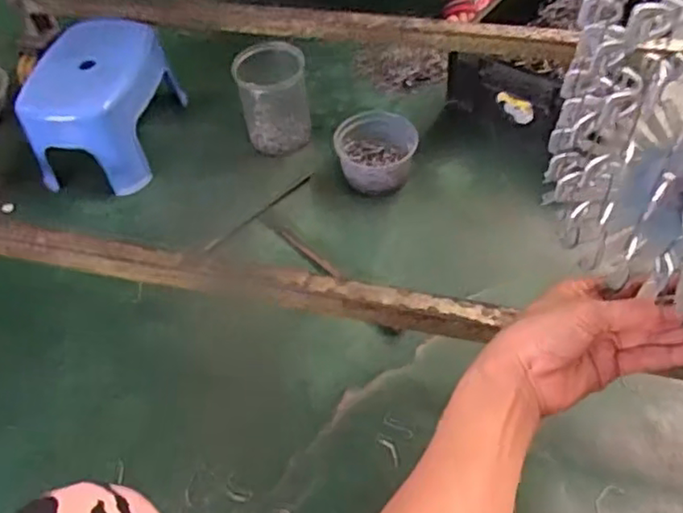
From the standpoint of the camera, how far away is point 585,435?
0.69 m

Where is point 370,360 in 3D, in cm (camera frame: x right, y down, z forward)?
(3.5, 12.2, 75.7)

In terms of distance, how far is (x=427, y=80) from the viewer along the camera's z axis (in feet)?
3.50

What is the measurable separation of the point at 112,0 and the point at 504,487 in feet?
3.87

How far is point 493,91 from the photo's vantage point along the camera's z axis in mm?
949

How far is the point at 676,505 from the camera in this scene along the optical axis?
2.121ft

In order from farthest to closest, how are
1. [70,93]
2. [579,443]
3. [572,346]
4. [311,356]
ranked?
[70,93], [311,356], [579,443], [572,346]

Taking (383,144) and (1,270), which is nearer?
(1,270)

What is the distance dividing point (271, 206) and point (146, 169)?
0.21 meters

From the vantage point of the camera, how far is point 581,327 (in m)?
0.39

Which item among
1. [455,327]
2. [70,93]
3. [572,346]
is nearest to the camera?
[572,346]

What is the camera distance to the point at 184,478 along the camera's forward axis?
27.56 inches

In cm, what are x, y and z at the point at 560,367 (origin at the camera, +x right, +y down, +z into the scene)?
(13.2, 6.7, 38.6)

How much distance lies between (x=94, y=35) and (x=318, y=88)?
372 mm

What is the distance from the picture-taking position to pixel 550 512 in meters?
0.64

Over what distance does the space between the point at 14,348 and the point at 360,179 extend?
510 mm

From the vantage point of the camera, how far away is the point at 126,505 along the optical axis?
36.6cm

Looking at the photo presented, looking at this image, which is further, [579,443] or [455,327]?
[579,443]

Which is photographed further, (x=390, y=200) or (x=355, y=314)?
(x=390, y=200)

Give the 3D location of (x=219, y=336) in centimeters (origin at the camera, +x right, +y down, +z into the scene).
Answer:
(-15.0, 9.8, 78.5)

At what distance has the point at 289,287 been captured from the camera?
0.64m

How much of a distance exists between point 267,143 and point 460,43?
31.6 cm

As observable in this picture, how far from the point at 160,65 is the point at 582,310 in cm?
81.7
